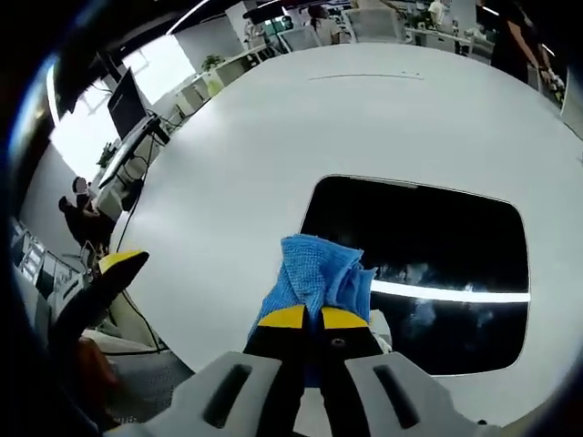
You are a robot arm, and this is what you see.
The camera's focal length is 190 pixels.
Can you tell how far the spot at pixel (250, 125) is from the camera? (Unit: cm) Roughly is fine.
33 cm
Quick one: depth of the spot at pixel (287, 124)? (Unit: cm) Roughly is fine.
29 cm
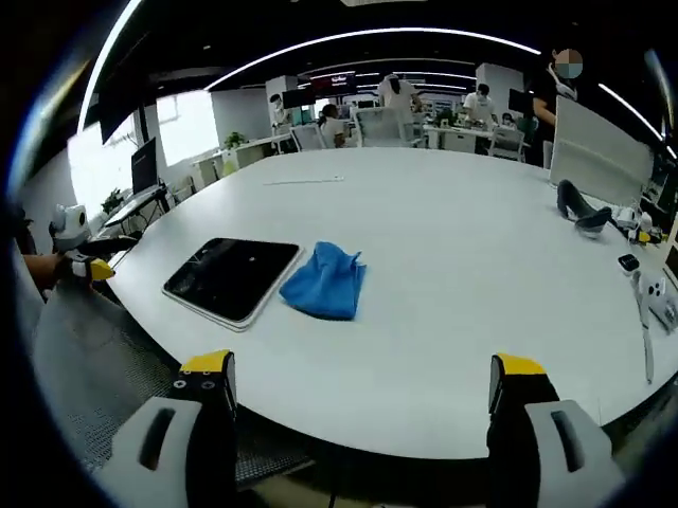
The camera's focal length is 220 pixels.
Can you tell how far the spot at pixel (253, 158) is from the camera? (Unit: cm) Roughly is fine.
349 cm
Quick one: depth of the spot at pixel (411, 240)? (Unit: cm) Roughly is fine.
33 cm
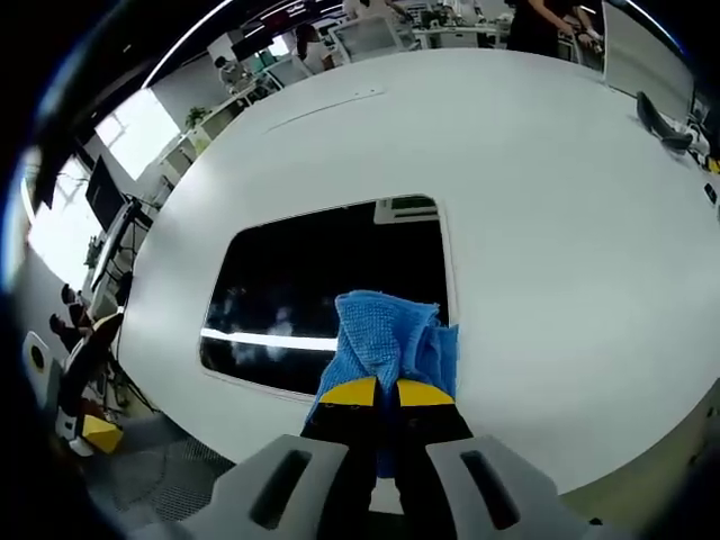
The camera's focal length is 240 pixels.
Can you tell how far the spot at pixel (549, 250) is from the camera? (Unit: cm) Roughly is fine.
14 cm
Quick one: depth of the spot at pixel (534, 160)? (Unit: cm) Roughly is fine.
19 cm
